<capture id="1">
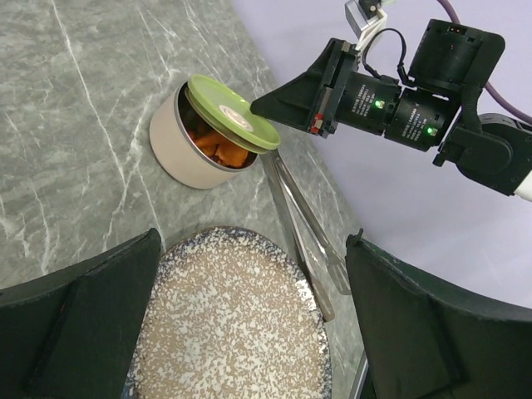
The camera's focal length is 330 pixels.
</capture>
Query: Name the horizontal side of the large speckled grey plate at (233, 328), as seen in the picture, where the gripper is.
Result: right
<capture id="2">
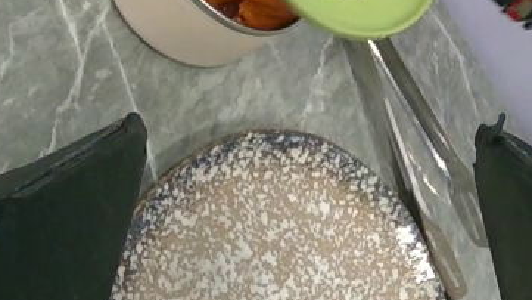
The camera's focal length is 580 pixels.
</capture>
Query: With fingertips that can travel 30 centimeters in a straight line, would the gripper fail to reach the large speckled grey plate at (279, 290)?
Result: no
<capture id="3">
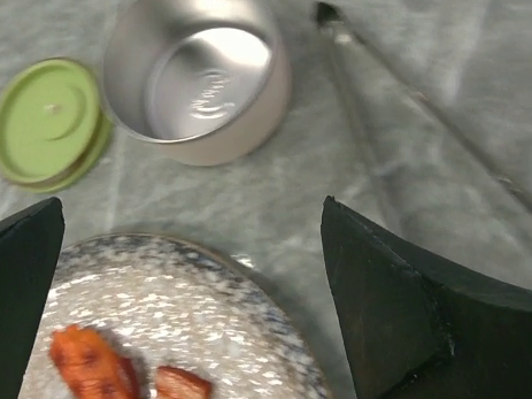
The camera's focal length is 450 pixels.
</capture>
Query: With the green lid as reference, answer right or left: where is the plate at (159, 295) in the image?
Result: right
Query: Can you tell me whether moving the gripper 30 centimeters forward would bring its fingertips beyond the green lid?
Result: yes
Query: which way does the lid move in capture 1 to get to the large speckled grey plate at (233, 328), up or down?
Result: down
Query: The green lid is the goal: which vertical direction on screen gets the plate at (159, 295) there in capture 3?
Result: up
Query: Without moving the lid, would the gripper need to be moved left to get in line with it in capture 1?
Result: yes
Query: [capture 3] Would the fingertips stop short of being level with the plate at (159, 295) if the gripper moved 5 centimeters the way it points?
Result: no
